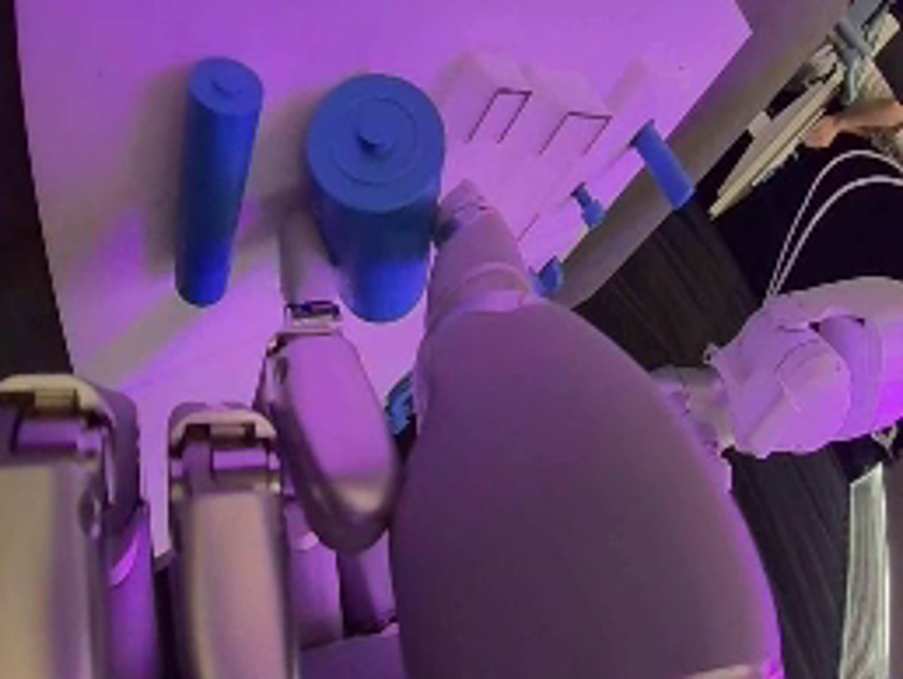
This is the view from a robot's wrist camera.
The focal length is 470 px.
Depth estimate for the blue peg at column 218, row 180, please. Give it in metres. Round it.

The camera is 0.09 m from the blue peg at column 218, row 180.

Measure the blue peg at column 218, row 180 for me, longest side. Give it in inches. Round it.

About 2 in.

